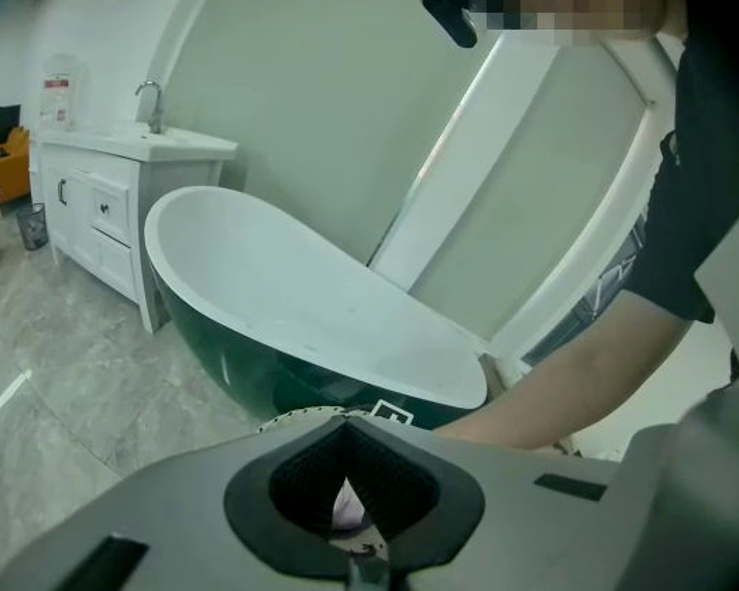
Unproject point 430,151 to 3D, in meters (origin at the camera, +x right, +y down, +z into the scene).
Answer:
(0.312, -0.710, 0.954)

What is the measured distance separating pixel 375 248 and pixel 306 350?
0.891 metres

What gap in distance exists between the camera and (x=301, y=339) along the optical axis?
3.302 feet

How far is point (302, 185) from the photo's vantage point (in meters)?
1.031

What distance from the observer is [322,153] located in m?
0.958

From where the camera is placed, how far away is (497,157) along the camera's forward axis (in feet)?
2.669

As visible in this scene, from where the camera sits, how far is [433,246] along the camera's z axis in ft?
3.323

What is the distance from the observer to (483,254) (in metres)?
1.201

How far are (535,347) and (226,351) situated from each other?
231.8cm

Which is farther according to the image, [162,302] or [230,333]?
[162,302]

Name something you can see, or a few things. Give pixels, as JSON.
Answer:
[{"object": "tap", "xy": [155, 124]}]

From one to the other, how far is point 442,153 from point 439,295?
0.802 m

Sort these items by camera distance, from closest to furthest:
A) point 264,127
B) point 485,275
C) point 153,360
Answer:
point 153,360, point 264,127, point 485,275

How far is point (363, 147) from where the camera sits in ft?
3.113

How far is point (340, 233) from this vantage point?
115.7cm

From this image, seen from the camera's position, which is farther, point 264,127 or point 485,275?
point 485,275

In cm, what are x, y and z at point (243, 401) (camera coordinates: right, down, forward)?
(-36.7, 30.9, 51.4)

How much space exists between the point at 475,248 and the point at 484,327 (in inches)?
23.75
